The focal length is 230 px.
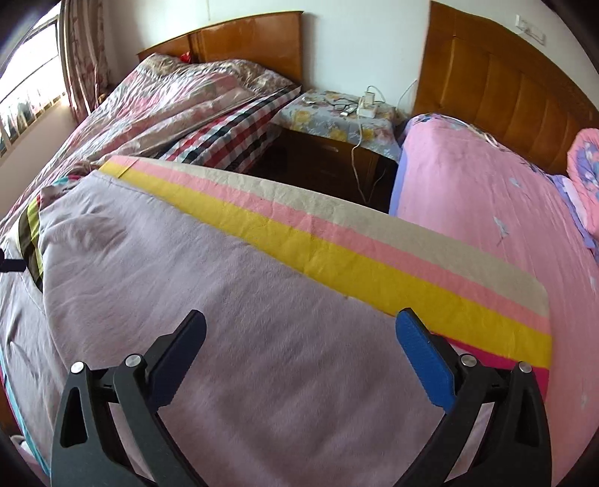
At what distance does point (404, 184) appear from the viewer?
1.853 ft

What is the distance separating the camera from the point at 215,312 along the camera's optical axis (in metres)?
0.177

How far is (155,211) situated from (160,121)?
0.807m

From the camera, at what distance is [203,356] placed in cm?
15.7

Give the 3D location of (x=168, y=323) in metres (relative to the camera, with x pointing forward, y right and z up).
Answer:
(0.173, -0.118, -0.067)

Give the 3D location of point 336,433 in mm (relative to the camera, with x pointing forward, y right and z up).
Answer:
(128, 26, -135)

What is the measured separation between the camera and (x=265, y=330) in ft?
0.550

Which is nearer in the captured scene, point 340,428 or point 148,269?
point 340,428

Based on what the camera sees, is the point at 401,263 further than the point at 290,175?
No

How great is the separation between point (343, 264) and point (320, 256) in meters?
0.023

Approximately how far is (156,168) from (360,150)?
0.821m

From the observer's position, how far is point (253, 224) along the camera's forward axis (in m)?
0.238

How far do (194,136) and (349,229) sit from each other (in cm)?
80.9

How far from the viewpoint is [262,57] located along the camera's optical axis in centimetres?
96.9

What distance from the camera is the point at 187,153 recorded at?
2.244ft

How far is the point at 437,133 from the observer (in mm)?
607

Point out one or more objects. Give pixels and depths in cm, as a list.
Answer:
- pink quilt (486, 209): 41.1 cm
- striped cloth (337, 239): 22.8 cm
- nightstand (337, 116): 85.1 cm

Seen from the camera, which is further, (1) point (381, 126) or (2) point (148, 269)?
(1) point (381, 126)
